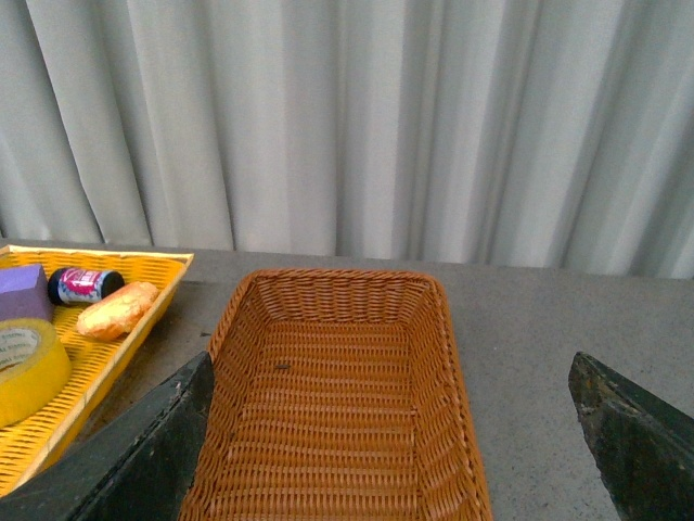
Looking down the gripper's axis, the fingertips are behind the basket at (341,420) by 20cm.
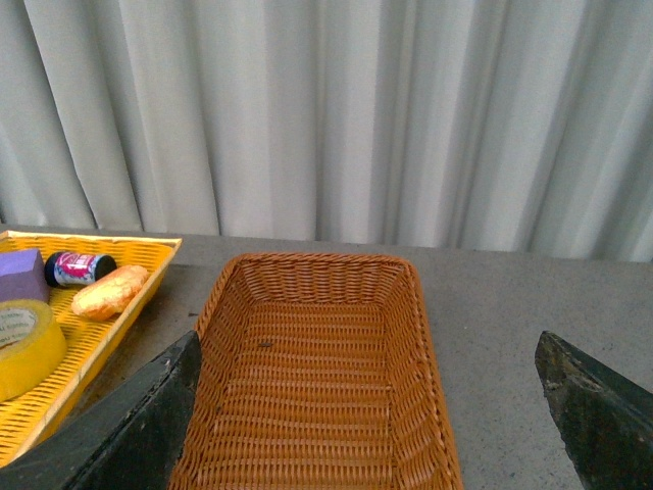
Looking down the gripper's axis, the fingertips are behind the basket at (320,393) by 21cm.
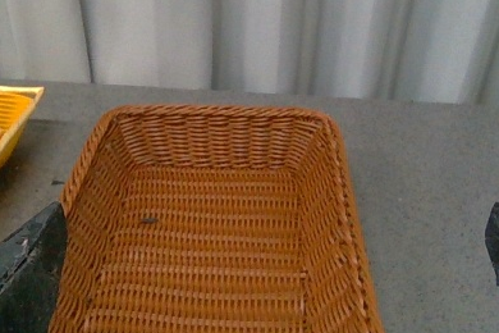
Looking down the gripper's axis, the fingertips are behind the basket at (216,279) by 21cm.
